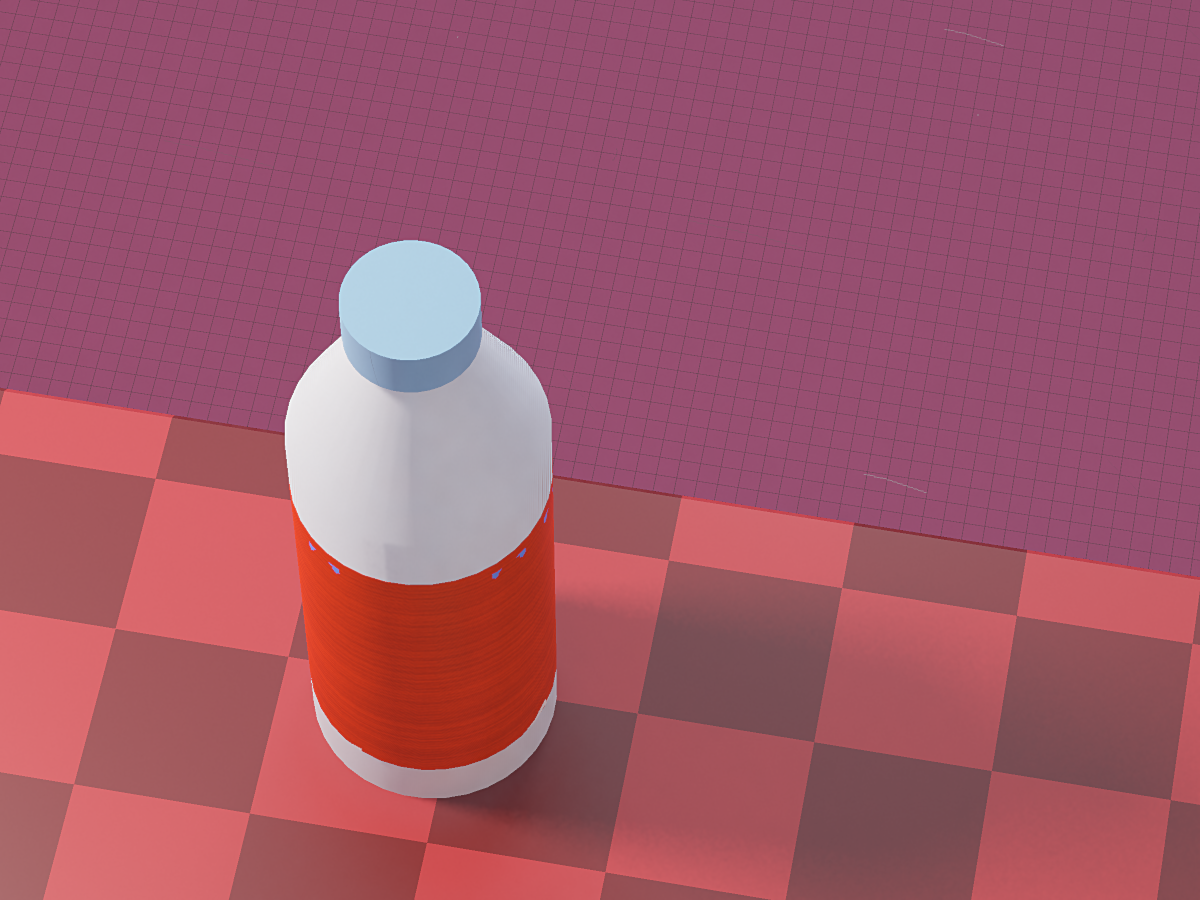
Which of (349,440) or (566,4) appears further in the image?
(566,4)

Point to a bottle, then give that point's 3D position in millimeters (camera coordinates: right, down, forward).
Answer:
(424, 531), at (-38, 18, 1062)

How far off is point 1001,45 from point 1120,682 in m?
1.220

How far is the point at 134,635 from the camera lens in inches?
46.90

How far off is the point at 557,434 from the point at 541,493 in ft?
3.882

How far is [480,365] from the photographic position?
3.447 feet

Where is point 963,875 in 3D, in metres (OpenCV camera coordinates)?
(0.086, 0.101, 1.158)

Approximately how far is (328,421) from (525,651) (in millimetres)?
97

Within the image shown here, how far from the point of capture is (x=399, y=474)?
1.053 m

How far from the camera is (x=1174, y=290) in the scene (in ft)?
7.556

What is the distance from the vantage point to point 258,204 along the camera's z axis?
7.640 ft

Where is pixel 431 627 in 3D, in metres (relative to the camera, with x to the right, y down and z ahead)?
(-0.038, 0.040, 1.095)

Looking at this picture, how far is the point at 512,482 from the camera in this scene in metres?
1.065

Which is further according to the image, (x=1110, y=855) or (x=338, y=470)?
(x=1110, y=855)

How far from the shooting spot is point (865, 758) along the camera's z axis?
117.4cm

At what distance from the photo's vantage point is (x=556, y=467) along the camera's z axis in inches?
88.75

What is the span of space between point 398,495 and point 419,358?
43 millimetres

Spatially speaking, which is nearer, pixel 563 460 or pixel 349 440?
pixel 349 440
